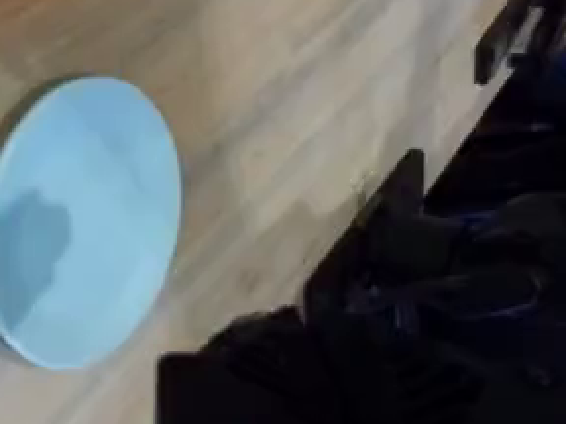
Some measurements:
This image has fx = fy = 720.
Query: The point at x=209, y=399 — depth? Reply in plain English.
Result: The point at x=209, y=399 appears at a camera distance of 15.0 centimetres.
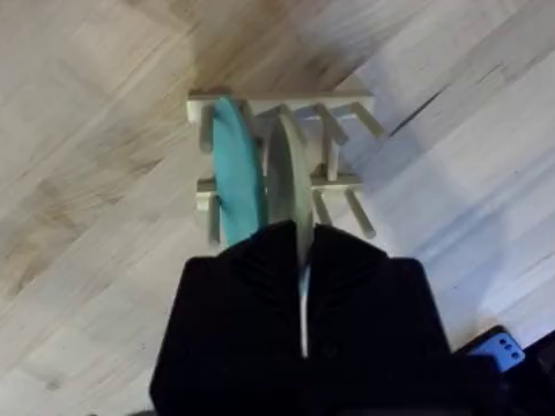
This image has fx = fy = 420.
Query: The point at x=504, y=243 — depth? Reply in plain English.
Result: The point at x=504, y=243 appears at a camera distance of 39.3 centimetres.
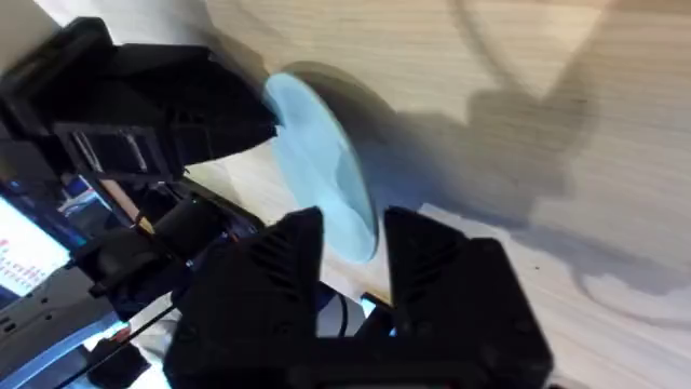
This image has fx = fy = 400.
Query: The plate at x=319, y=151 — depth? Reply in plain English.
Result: The plate at x=319, y=151 appears at a camera distance of 21.1 centimetres.
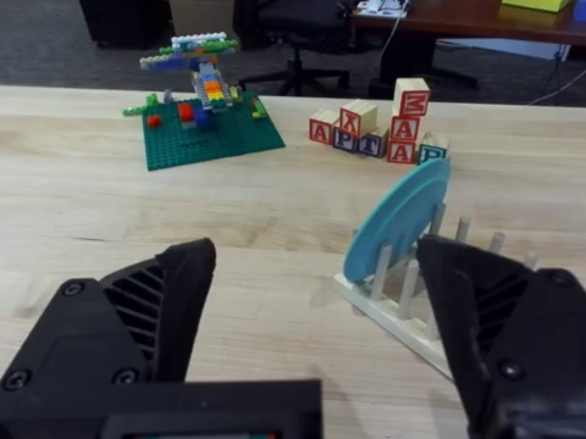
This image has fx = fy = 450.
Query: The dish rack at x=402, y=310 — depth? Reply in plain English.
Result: The dish rack at x=402, y=310 appears at a camera distance of 32.1 centimetres.
